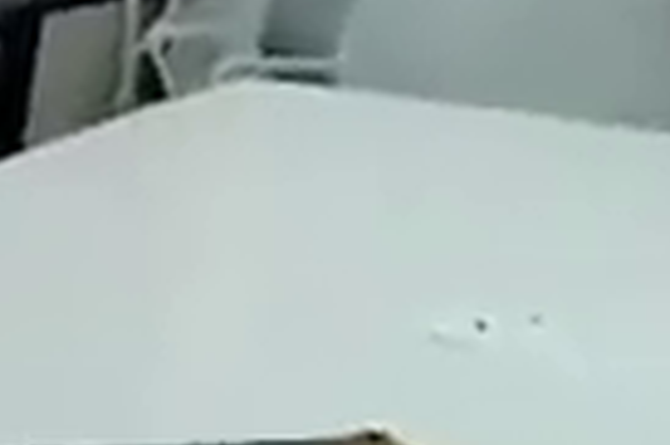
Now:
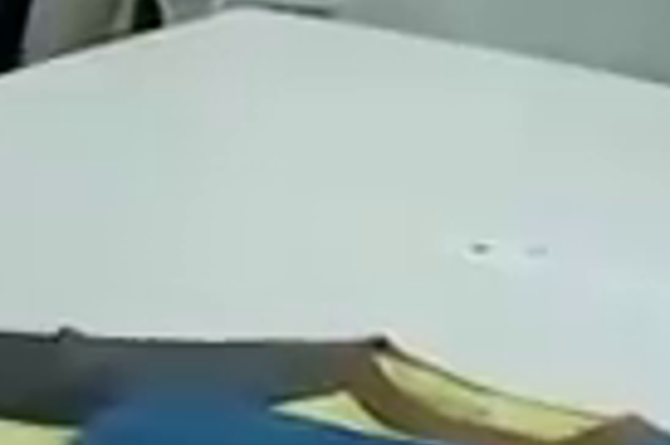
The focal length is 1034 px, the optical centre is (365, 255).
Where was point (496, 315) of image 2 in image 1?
[500, 397]
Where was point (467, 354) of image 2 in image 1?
[465, 444]
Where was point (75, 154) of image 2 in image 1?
[67, 246]
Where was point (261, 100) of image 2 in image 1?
[256, 177]
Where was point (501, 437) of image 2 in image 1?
out of view
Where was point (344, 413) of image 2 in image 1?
out of view
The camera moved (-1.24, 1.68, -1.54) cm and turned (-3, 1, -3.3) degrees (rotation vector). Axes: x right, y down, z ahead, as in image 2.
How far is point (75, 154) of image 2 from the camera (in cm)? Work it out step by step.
Match in image 1: (67, 246)
Lens distortion: too large to triangulate
Depth: about 69.0 cm
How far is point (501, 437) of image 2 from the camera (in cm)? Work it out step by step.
Match in image 1: out of view, so can't triangulate
Depth: about 40.5 cm
